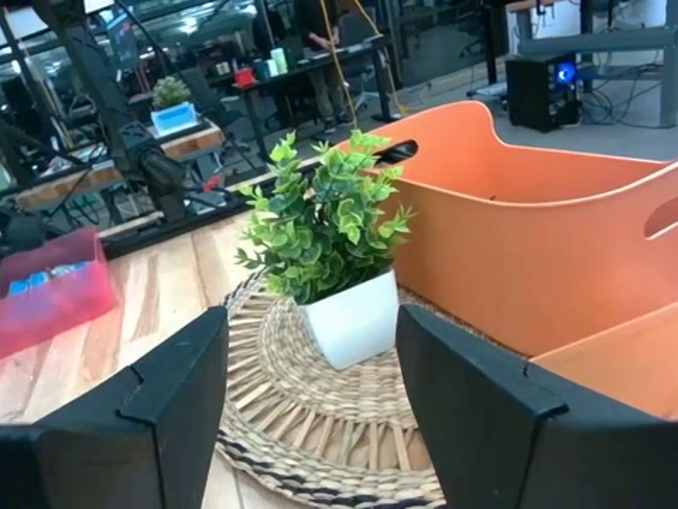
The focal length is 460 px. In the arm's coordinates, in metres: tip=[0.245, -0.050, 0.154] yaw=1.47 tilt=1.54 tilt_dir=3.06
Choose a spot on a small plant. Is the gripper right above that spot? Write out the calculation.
Small plant: at (334, 228)
Spot straight below the gripper: below the image
Error right in the image ≈ 0.010 m
Error up in the image ≈ 0.177 m
Image right, in the arm's axes = (cos(yaw), sin(yaw)) = (cos(1.47), sin(1.47)) = (0.101, 0.995)
Image up, in the arm's axes = (-sin(yaw), cos(yaw)) = (-0.995, 0.101)
Move = error right × image right + error up × image up = 0.010 × (0.101, 0.995) + 0.177 × (-0.995, 0.101) = (-0.175, 0.028) m
New position = tip + move = (0.245, -0.050) + (-0.175, 0.028) = (0.070, -0.022) m
Distance to move = √((-0.175)² + 0.028²) = 0.177 m
Lined up (within 0.02 m)? 0.177 ≥ 0.02, so no
